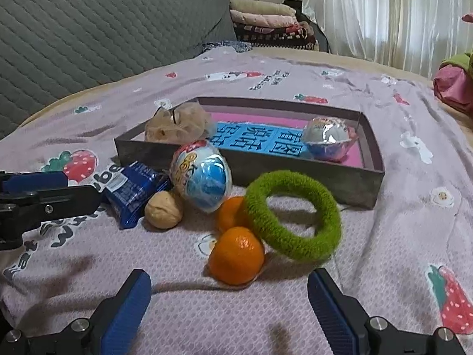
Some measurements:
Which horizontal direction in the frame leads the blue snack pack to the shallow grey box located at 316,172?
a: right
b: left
a

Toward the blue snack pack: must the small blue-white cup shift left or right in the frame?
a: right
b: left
b

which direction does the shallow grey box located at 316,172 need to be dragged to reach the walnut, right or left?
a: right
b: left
b

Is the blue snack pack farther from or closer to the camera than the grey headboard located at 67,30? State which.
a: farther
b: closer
b

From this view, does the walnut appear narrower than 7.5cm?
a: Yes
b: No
a

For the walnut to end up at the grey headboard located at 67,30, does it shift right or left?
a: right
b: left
b

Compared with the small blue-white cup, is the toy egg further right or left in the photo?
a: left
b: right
a

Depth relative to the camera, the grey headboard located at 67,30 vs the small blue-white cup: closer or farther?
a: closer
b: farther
b

